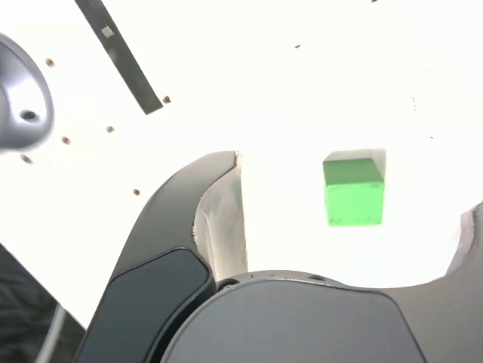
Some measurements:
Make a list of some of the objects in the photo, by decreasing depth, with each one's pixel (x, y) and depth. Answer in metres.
- black strip: [94, 11]; 0.220 m
- green cube: [354, 188]; 0.212 m

